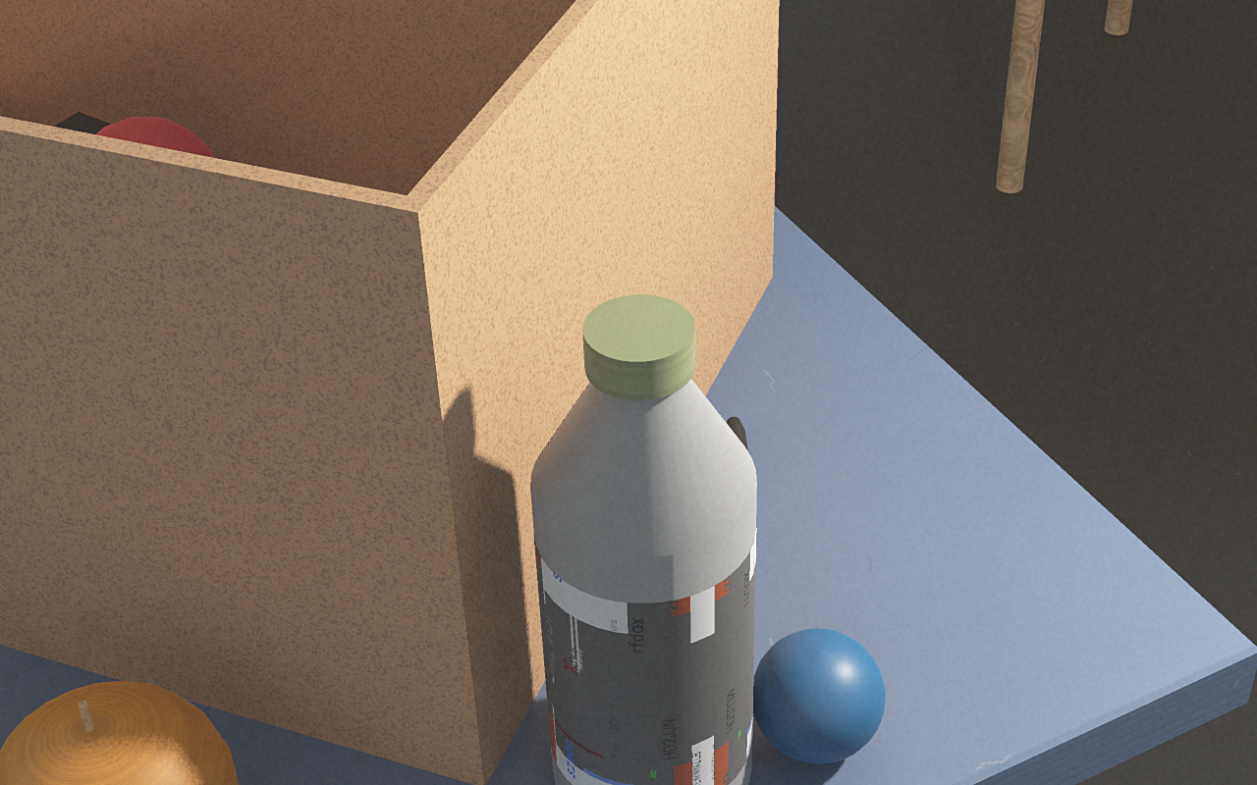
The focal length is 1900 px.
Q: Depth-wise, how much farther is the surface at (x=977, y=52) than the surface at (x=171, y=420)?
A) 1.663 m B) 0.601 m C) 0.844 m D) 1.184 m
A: A
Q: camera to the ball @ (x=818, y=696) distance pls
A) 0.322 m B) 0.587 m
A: B
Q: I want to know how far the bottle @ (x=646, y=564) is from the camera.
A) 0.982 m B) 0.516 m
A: B
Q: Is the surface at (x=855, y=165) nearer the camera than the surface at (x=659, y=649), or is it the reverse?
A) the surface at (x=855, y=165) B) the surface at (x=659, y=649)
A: B
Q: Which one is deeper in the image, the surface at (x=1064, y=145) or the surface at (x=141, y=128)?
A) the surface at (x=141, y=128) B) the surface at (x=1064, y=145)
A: B
